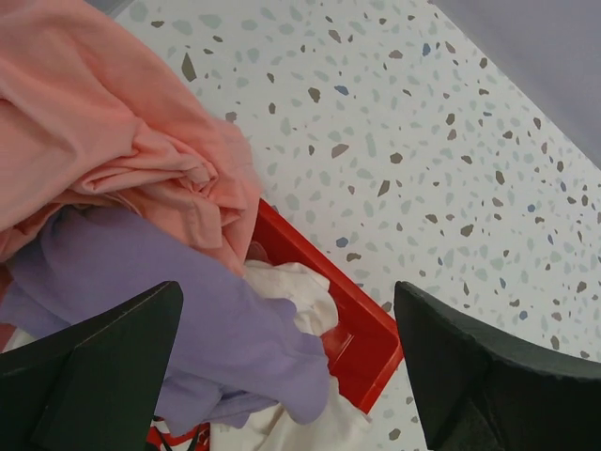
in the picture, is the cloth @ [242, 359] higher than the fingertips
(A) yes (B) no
(B)
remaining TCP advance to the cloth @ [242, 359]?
0.4 in
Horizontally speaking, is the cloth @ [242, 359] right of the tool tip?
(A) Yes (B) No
(B)
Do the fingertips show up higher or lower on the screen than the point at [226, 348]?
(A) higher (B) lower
(A)
